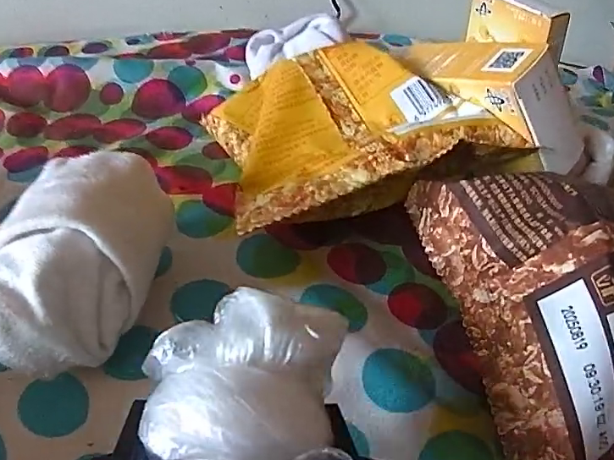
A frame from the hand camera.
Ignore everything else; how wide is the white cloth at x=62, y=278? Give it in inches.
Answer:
2.0 in
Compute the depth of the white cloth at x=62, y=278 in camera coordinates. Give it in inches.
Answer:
5.5 in
